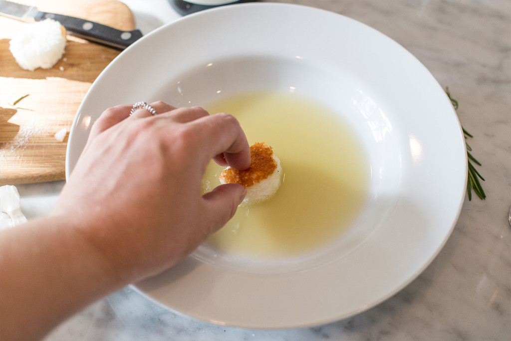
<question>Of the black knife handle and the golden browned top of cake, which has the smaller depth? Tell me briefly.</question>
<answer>Going with the golden browned top of cake.</answer>
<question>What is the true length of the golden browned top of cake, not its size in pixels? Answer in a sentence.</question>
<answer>That's around 3.9 centimetres.</answer>
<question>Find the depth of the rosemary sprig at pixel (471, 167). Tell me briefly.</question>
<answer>Looks like 31.0 centimetres.</answer>
